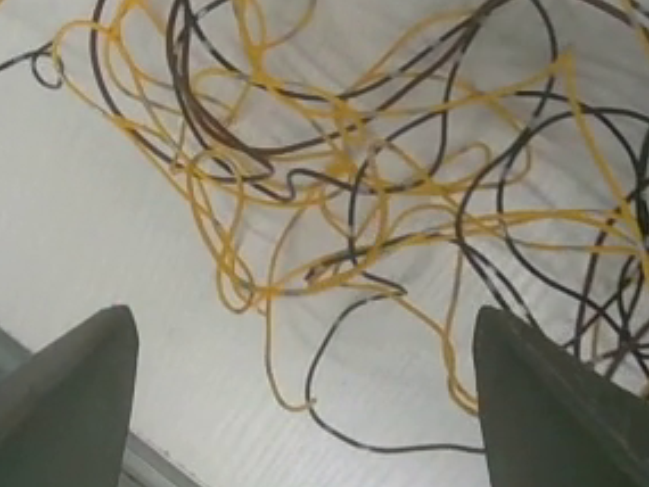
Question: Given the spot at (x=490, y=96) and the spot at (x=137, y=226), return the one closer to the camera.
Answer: the spot at (x=490, y=96)

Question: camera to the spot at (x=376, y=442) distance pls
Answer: roughly 293 mm

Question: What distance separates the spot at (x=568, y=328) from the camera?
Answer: roughly 259 mm

